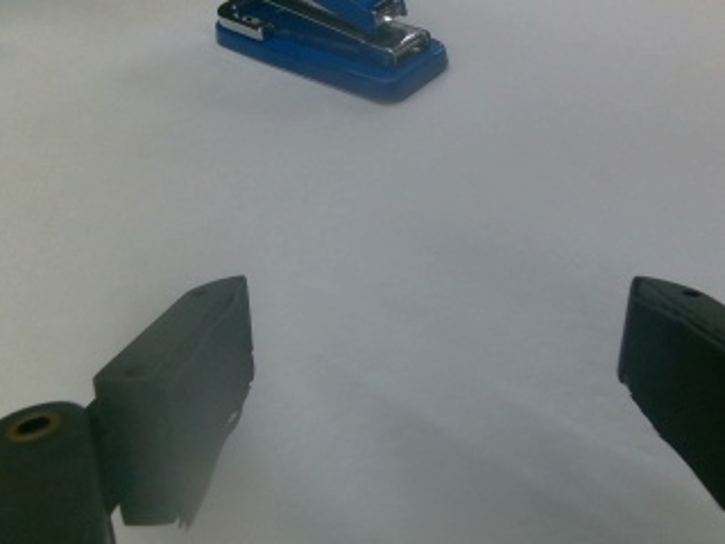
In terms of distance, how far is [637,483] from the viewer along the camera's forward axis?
112 mm

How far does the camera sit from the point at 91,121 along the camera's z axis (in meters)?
0.243

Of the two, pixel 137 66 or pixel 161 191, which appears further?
pixel 137 66

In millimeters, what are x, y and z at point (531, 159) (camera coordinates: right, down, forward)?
(67, -44, 190)

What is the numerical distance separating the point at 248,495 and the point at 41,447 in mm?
74

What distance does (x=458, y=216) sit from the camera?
0.175 meters

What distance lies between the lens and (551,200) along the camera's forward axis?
17.5 centimetres

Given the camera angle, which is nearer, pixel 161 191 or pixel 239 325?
pixel 239 325

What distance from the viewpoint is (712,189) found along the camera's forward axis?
0.553 ft

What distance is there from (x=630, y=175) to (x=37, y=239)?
0.225 meters

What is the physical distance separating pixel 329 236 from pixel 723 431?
0.429 ft

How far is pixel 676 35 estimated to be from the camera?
239 mm

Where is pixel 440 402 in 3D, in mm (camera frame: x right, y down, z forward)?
(21, 35, 131)

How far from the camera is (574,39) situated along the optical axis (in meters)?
0.247

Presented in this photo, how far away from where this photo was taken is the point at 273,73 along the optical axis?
255mm

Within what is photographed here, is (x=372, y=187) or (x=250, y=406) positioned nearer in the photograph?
(x=250, y=406)

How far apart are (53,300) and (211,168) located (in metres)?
0.077

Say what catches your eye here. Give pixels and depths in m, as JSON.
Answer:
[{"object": "stapler", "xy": [331, 41], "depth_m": 0.238}]
